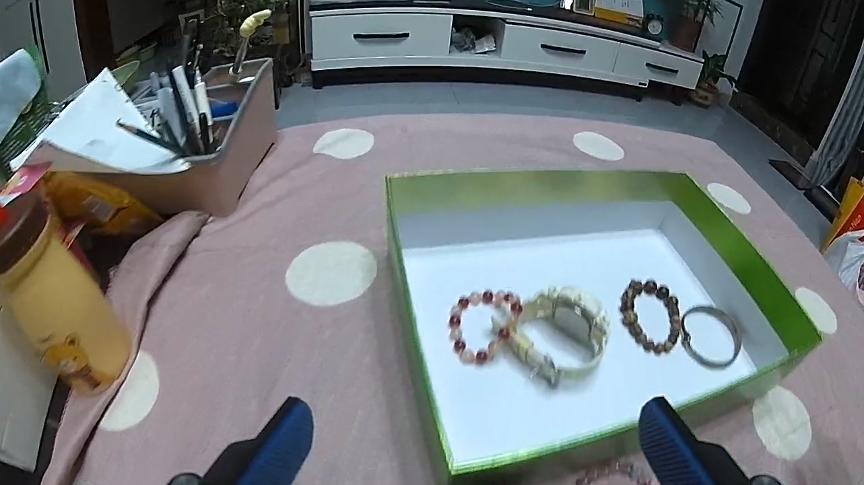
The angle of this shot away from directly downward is 48°.
